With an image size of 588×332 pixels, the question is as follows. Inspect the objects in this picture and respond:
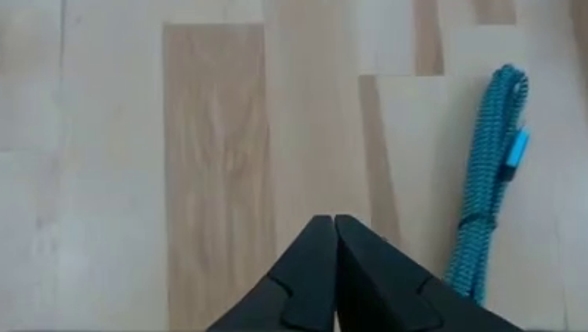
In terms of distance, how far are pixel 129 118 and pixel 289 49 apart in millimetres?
80

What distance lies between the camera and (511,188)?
232 mm

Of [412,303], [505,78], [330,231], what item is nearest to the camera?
[412,303]

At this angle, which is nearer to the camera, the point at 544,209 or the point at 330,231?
the point at 330,231

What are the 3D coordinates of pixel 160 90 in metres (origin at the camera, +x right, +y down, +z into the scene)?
(-0.060, -0.034, 0.214)

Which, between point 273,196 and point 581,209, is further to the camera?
point 581,209

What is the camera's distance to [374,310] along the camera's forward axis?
0.072 metres

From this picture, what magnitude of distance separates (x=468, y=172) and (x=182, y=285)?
0.460ft

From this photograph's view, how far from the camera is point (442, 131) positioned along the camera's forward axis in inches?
9.10

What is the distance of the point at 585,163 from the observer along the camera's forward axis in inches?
9.45

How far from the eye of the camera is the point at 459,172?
0.229 m

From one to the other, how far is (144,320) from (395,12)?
185 millimetres

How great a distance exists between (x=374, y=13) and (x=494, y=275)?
0.139 metres

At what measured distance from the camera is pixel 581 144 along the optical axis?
0.241 metres

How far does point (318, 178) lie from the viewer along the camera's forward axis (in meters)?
0.219

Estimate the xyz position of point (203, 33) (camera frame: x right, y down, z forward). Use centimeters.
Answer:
(-4.2, -6.2, 22.0)

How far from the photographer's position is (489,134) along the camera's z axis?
22.4cm

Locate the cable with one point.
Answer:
(487,182)
